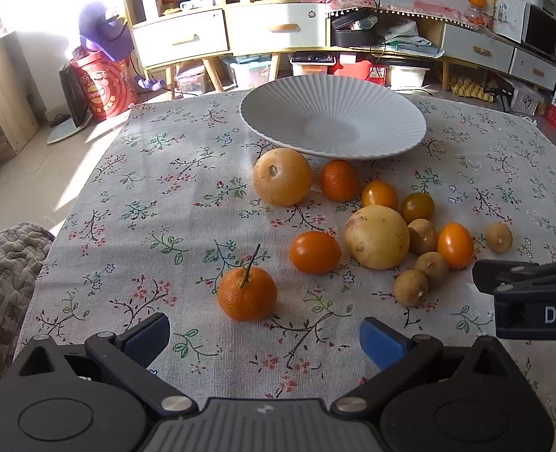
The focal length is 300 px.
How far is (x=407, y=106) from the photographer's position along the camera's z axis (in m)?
0.310

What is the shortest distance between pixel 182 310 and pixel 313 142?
8.23 inches

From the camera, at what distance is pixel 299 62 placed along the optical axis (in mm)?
1070

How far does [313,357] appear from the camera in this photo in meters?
0.164

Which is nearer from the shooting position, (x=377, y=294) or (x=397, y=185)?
(x=377, y=294)

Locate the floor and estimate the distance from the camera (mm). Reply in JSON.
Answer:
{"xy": [87, 164], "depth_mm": 907}

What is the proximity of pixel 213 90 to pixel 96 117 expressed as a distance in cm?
56.5

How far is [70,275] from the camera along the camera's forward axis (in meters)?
0.203

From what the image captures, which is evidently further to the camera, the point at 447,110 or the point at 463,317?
the point at 447,110

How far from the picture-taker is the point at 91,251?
0.219 m

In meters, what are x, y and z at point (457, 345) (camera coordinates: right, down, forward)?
(0.123, 0.077, 0.162)

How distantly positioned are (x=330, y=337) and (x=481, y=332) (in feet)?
0.368

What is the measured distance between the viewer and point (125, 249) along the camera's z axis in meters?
0.220

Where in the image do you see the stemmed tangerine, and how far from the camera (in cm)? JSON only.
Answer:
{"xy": [247, 298], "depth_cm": 16.6}

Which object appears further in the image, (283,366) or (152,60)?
(152,60)

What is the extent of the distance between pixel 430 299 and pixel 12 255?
0.387 metres

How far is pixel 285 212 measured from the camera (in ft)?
0.814

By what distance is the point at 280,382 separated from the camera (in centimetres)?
15.4

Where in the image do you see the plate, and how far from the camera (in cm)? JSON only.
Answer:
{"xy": [334, 116], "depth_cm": 34.5}

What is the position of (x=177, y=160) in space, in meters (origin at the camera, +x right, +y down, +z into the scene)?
(-0.107, -0.072, 0.301)
